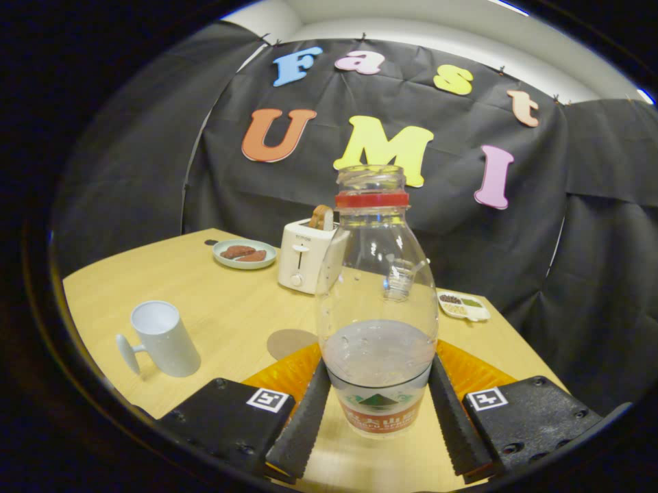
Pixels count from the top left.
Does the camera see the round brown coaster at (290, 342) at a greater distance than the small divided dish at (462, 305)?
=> no
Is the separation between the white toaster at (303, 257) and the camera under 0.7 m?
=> yes
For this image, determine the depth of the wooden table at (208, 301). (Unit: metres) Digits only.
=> 0.413
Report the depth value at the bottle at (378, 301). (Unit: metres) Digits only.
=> 0.085
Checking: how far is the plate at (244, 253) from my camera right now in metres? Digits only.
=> 0.663
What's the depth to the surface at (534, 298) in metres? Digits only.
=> 0.688
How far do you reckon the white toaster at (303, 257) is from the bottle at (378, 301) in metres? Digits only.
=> 0.413
